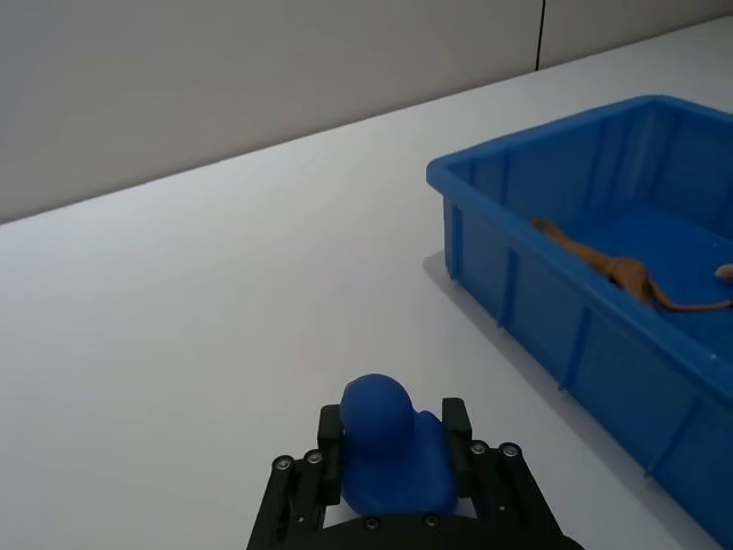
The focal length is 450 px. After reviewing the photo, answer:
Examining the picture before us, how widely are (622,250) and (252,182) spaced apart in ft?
0.953

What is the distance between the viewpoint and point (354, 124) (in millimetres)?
482

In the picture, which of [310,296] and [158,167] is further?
[158,167]

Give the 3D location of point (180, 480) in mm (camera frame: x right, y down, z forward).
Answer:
(-78, 88, 186)

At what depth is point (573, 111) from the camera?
0.464 m

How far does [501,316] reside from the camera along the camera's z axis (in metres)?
0.232

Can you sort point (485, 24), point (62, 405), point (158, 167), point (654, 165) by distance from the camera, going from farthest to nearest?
point (485, 24), point (158, 167), point (654, 165), point (62, 405)

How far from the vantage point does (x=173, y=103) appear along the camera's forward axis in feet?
1.321

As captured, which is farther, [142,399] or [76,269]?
[76,269]

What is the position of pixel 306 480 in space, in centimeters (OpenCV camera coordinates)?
(-2.0, 6.7, 14.3)

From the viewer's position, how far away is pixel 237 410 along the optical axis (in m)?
0.212

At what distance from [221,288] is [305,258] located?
57mm

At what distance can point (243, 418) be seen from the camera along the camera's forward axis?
20.8 cm

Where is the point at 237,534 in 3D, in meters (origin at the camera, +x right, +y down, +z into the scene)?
(-0.049, 0.100, 0.167)

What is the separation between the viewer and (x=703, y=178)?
0.270 metres

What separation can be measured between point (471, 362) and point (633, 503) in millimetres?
86

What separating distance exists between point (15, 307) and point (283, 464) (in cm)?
23.6

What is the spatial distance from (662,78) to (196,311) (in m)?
0.570

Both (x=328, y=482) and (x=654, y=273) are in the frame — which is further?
(x=654, y=273)

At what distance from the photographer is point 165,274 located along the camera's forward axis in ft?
0.980

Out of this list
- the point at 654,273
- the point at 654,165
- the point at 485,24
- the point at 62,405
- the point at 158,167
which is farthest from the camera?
the point at 485,24

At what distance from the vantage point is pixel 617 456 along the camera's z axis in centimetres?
18.2

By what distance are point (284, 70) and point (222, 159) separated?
0.106m
